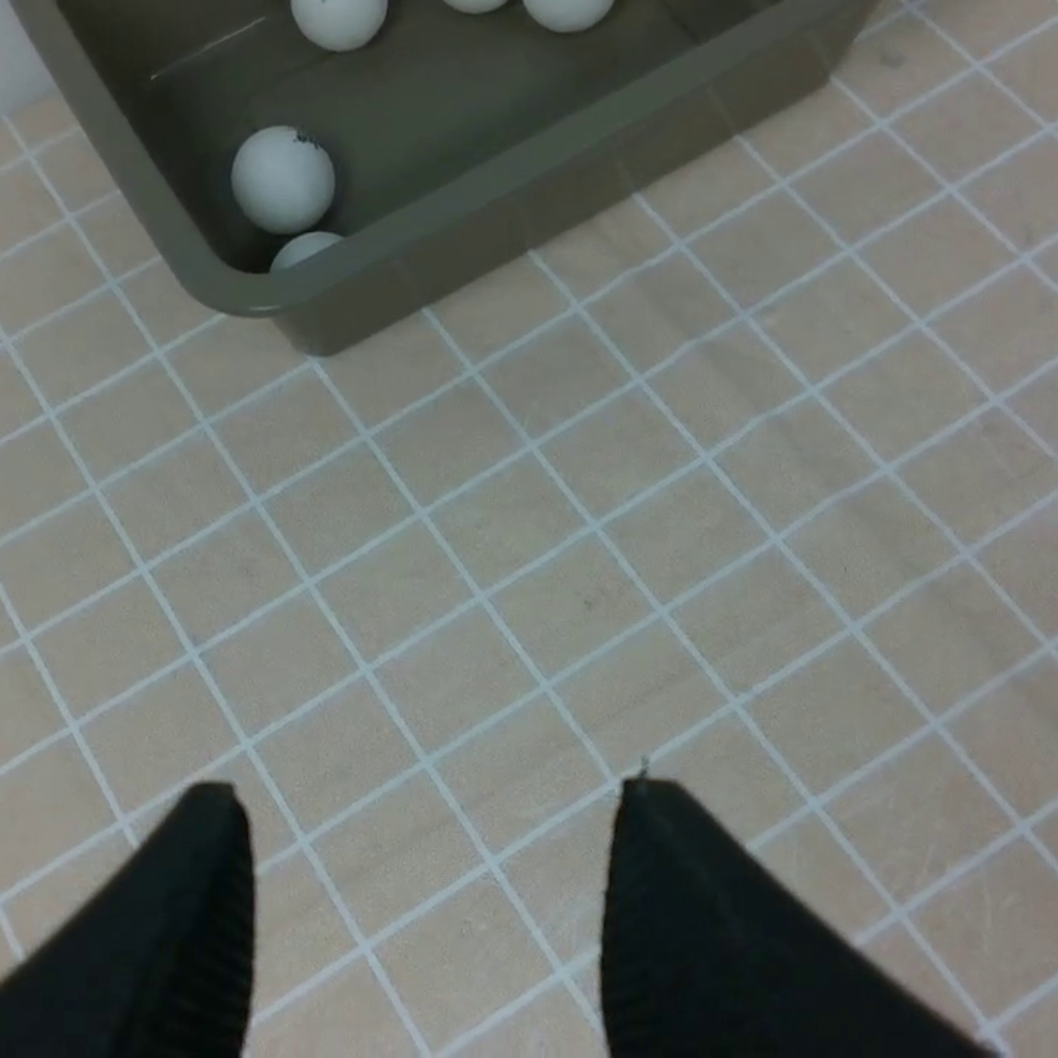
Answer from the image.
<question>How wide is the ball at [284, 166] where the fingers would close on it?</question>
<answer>0.040 m</answer>
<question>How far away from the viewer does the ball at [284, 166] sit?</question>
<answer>0.500 m</answer>
